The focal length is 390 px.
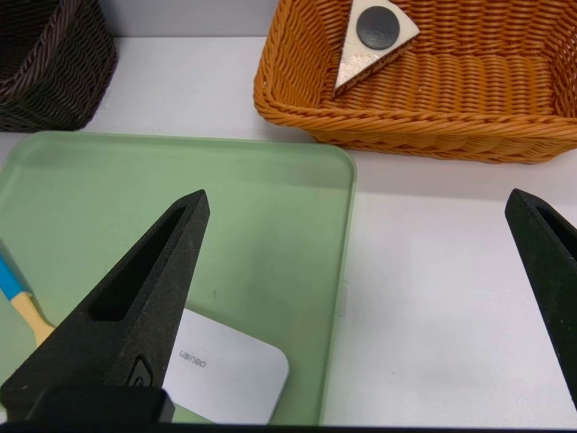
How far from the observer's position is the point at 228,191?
38.7 centimetres

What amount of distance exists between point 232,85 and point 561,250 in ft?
1.40

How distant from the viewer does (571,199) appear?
1.037ft

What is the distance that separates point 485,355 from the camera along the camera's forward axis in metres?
0.28

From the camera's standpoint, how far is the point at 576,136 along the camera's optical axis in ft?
0.82

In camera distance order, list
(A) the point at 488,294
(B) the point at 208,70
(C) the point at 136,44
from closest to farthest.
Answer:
(A) the point at 488,294 < (B) the point at 208,70 < (C) the point at 136,44

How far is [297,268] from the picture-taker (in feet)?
1.10

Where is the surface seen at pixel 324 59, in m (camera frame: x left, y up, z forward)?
(-0.040, 0.169, 0.418)

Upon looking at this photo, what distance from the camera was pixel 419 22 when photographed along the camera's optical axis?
38.7 cm

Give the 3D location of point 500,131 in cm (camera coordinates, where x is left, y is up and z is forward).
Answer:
(-15.0, 6.0, 26.3)

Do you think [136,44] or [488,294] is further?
[136,44]

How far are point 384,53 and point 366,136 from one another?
85mm

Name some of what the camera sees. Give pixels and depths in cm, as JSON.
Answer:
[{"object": "cake slice", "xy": [374, 36], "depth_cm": 35.4}, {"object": "flat white box", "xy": [223, 372], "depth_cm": 27.9}, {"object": "blue handle", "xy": [6, 283], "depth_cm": 37.0}, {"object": "tray", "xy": [174, 180], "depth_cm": 40.6}]

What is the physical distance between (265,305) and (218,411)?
3.46 inches

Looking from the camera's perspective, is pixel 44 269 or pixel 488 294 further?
pixel 44 269

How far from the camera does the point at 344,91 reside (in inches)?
15.74

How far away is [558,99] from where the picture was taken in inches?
13.43

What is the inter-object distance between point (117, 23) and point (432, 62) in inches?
15.57
